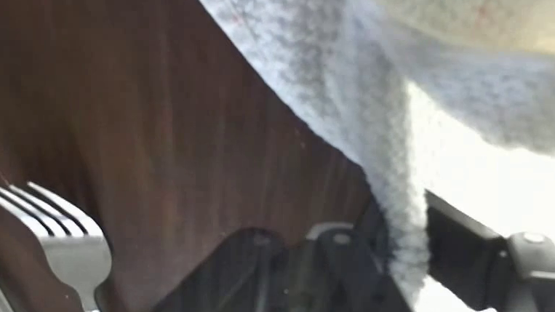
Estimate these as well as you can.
I want the depth gap: how far behind the whitish towel at (x=300, y=12) is the fork at (x=78, y=256), in cm?
7.4
I want the depth gap: how far behind the spot at (x=496, y=144) is the spot at (x=203, y=150), in cm?
2.9
I want the depth gap: how far behind the spot at (x=502, y=254) is the spot at (x=52, y=166), in cm?
7.9
I want the depth gap: how far behind the spot at (x=385, y=270) is the spot at (x=425, y=68), in cm?
4.5
Need depth of the spot at (x=436, y=158) from the camera. Give it in cm.
16.5
Taking depth into account, what's the distance between the fork at (x=78, y=256) and the spot at (x=52, y=166), in cm?
4.3
What's the length of the vector from the spot at (x=385, y=270) to the whitish towel at (x=300, y=12), in cm?
7.8
